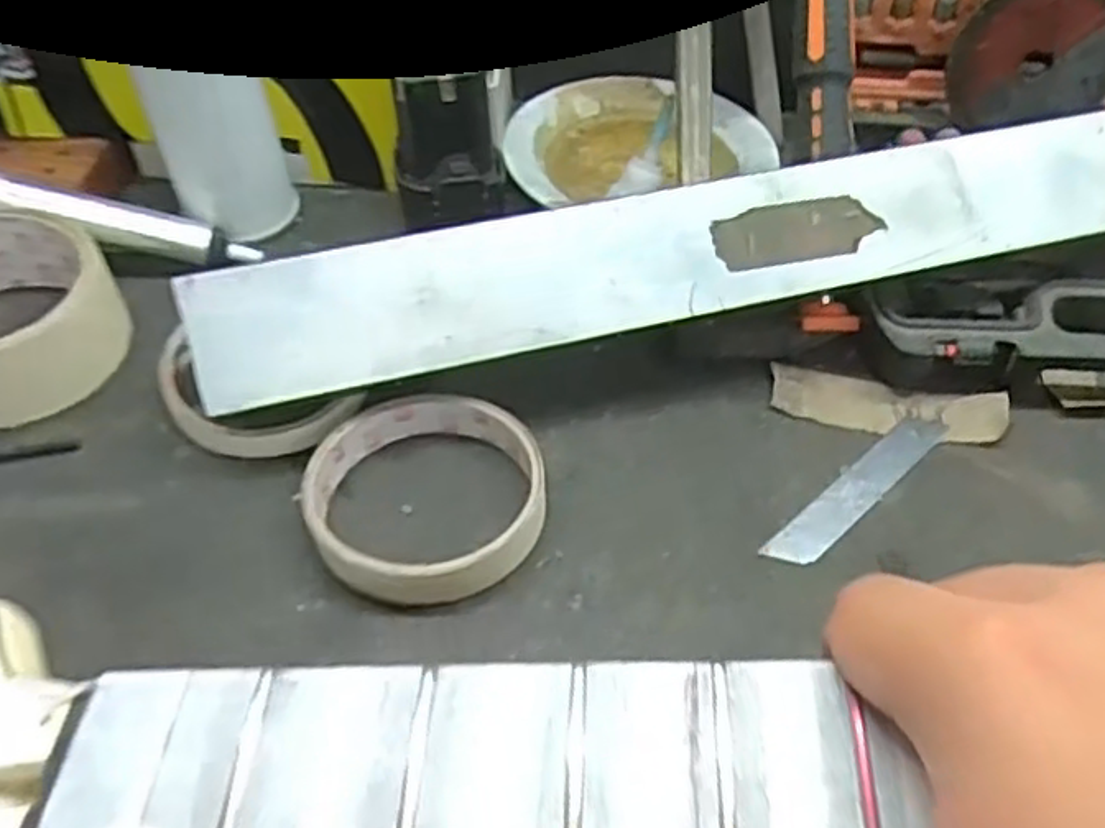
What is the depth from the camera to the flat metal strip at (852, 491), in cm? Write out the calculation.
Edges: (781, 561), (931, 419)
Physical span across the line of sight ≈ 8.2 cm
Apparent span = sqrt((931 - 781)^2 + (561 - 419)^2) = 207 px
Focal length ≈ 950 px
Depth = focal length * physical span / apparent span = 950 * 8.2 / 207 = 37.6 cm
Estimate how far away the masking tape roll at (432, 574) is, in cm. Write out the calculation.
Edges: (296, 499), (546, 499)
Physical span across the line of sight ≈ 9.1 cm
Apparent span = 546 - 296 = 250 px
Depth = focal length * physical span / apparent span = 950 * 9.1 / 250 = 34.6 cm
